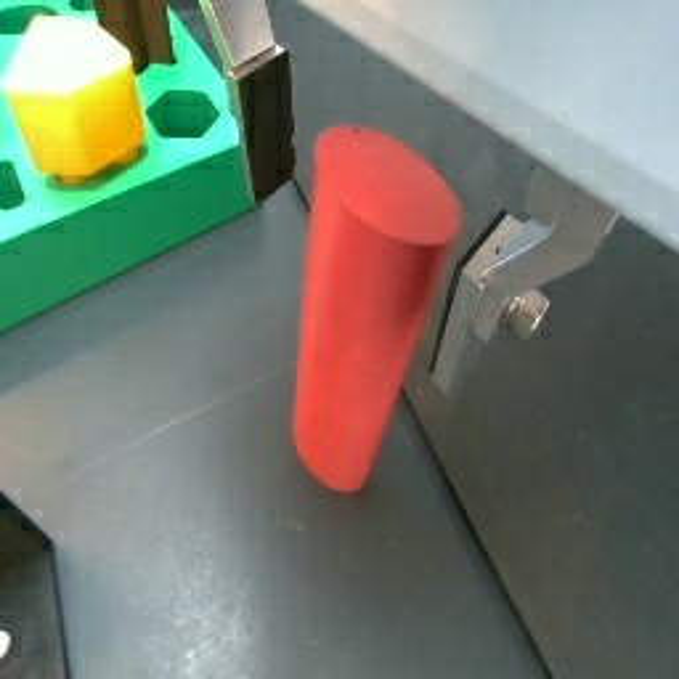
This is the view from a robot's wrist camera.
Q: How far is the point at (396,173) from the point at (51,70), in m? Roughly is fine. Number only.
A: 0.21
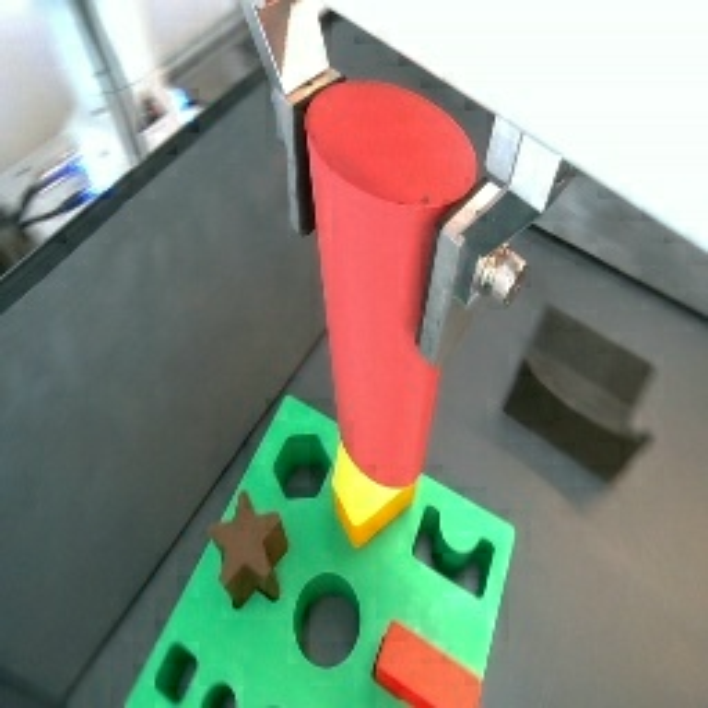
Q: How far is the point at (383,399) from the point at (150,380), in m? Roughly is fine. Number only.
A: 0.30
